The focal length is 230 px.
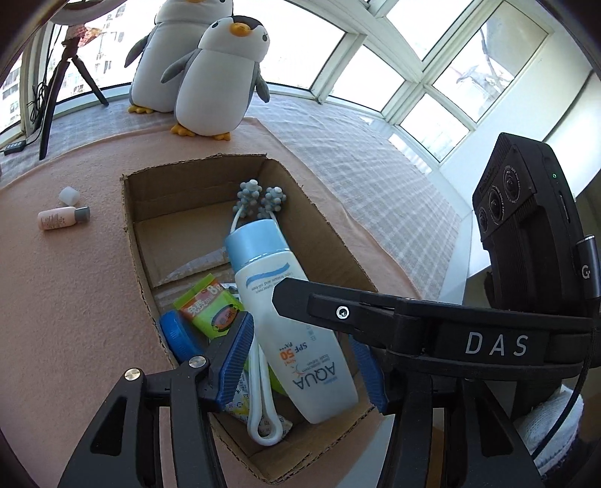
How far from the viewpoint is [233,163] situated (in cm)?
22.5

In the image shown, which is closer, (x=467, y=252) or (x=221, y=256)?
(x=221, y=256)

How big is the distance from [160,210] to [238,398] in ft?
0.635

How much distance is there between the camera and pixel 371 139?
734 mm

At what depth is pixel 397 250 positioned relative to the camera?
1.276 ft

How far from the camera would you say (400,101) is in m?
1.084

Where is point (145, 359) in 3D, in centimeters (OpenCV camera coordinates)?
(-12.6, 8.4, 14.2)

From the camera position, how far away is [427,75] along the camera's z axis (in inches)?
35.58

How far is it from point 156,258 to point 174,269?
0.073ft

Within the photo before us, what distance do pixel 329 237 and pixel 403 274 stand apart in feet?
0.635

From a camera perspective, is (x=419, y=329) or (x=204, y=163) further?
(x=204, y=163)

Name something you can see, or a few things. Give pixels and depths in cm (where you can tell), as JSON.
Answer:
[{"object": "lime-green tube", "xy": [210, 304], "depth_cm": 17.7}, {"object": "box", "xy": [129, 210]}]

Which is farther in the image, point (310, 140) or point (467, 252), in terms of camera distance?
point (467, 252)

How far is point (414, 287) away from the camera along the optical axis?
34.7 cm

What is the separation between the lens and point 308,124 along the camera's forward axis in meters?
0.542

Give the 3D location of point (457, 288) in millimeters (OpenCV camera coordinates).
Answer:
(358, 73, 441)

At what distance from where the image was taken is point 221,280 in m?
0.208

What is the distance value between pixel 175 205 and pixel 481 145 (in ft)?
4.865
